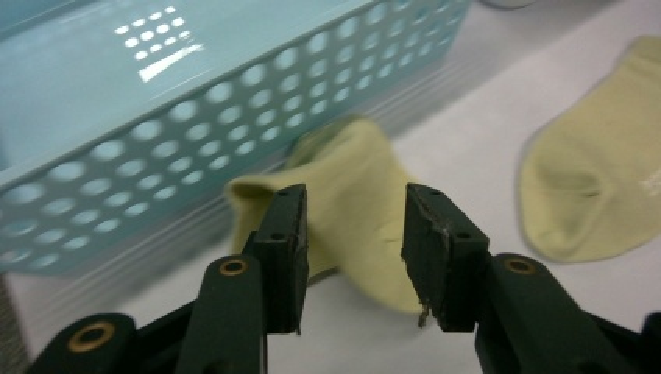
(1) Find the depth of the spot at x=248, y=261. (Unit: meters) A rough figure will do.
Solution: about 0.07 meters
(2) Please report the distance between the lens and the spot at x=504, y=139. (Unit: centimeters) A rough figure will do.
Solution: about 20 centimeters
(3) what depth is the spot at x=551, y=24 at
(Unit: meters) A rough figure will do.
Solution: about 0.24 meters
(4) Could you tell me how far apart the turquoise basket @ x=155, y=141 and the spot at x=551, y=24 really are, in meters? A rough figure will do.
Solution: about 0.26 meters
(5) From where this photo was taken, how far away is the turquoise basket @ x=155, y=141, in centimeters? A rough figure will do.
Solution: about 13 centimeters
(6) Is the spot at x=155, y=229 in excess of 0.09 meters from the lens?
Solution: yep
